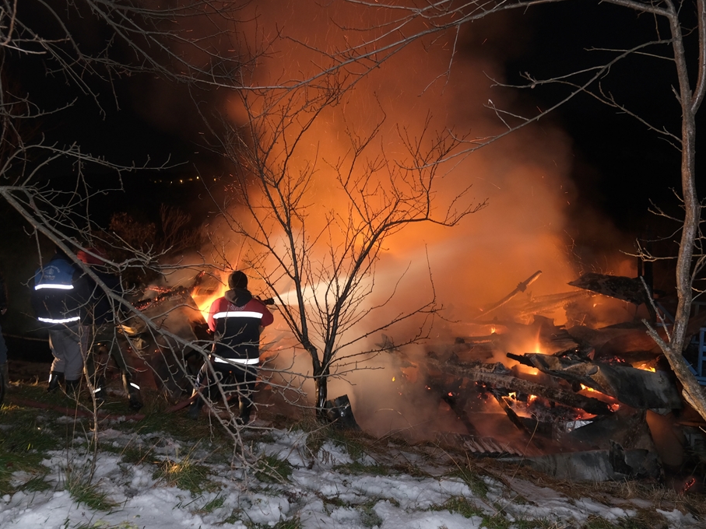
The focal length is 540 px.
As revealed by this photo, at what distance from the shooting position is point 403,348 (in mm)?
10407

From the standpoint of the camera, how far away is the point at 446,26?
2.81 m

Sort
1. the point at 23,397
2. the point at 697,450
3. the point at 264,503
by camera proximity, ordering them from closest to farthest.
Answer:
1. the point at 264,503
2. the point at 23,397
3. the point at 697,450

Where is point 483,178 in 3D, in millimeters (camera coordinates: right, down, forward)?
(3776, -2505, 15868)

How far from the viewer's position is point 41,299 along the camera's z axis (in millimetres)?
5837

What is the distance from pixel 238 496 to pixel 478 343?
26.2 feet

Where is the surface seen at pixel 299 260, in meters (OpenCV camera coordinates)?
(-0.59, -0.04, 5.91)

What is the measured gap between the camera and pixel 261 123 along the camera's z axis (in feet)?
17.4

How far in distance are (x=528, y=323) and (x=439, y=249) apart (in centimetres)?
453

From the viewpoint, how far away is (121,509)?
3.05 meters

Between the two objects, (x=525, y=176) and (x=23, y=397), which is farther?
(x=525, y=176)

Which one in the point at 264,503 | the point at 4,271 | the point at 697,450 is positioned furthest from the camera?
the point at 4,271

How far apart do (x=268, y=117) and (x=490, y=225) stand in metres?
11.8

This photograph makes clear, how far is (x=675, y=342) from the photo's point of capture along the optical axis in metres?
3.07

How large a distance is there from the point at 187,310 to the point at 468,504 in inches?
245

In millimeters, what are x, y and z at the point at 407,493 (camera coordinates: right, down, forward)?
(393, 1669, 4026)

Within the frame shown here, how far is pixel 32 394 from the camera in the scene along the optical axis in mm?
5483

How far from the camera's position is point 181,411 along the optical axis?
5672mm

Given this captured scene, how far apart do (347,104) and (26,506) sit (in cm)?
740

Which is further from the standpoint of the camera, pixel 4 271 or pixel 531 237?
pixel 531 237

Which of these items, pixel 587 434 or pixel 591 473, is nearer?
pixel 591 473

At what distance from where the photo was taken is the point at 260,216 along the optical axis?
12412 mm

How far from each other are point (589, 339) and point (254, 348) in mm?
6523
